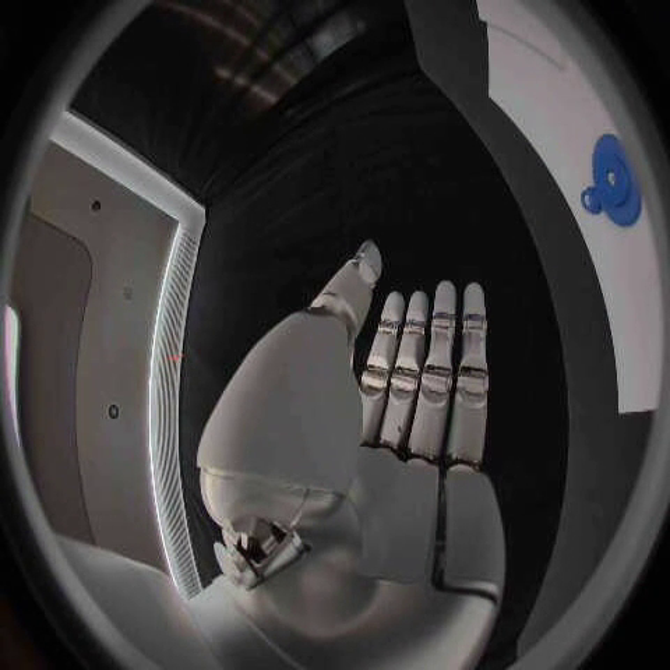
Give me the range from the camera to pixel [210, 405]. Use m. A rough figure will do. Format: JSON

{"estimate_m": 0.97}

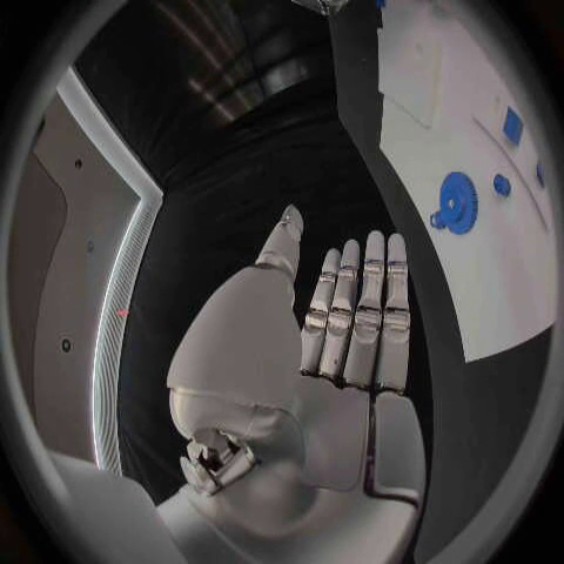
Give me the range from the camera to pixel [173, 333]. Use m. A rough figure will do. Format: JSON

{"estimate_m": 0.82}

